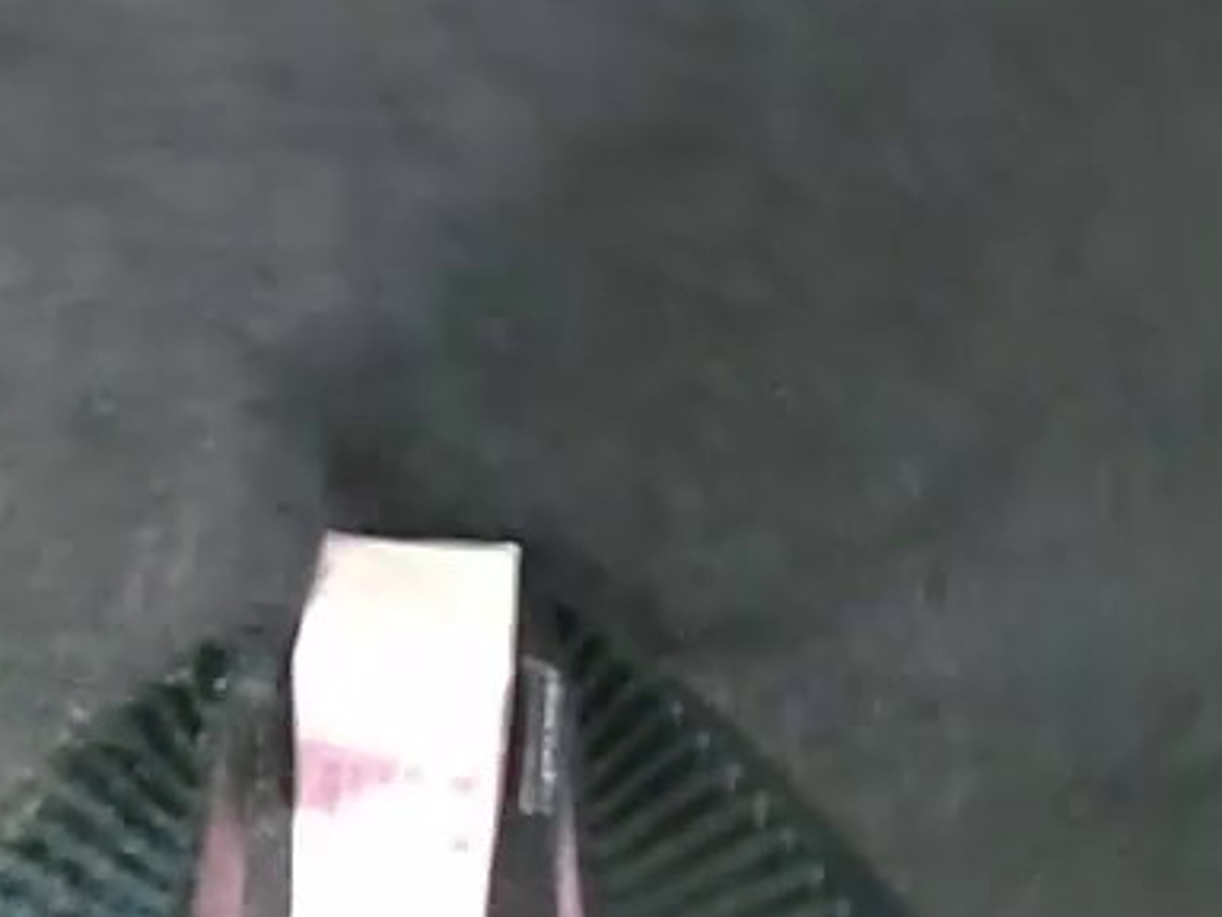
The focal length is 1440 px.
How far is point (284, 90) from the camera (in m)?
0.105
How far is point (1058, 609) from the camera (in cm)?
12.3
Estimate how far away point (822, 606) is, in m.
0.125
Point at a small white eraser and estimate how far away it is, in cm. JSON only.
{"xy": [393, 823], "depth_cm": 11.7}
